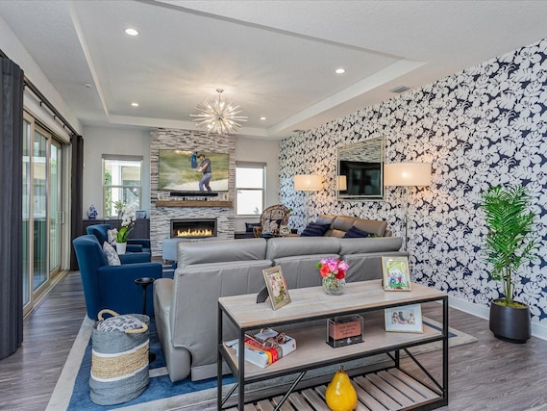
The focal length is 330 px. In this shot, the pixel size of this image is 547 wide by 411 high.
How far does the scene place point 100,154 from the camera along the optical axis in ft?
23.4

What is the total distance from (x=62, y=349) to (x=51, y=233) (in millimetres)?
2971

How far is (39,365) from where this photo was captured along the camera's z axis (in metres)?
2.47

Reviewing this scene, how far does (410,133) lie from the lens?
4.73 metres

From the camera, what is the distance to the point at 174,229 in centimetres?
739

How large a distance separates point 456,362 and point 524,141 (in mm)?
2292

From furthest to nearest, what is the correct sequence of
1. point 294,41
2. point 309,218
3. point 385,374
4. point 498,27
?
point 309,218
point 294,41
point 498,27
point 385,374

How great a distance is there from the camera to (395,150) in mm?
5017

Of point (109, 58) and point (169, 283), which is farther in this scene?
point (109, 58)

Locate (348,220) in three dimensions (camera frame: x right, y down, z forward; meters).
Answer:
(1.27, 0.26, 5.60)

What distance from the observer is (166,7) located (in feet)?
9.26

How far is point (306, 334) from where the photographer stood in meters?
2.19

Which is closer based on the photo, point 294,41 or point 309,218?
point 294,41

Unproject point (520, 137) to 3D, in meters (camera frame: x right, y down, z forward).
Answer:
(2.51, -0.69, 3.39)

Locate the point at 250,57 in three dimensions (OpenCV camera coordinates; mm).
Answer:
(-284, -1802, 3964)

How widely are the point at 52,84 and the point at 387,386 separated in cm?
507

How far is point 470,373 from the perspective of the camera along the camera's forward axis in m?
2.50

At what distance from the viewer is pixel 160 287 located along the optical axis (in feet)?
8.90

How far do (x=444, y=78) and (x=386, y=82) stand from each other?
0.69 meters

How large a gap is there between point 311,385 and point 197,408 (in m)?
0.78

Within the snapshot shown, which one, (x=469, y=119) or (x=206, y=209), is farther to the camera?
(x=206, y=209)

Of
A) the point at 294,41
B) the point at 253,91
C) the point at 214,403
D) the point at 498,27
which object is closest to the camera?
the point at 214,403

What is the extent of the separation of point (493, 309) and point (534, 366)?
2.06 feet
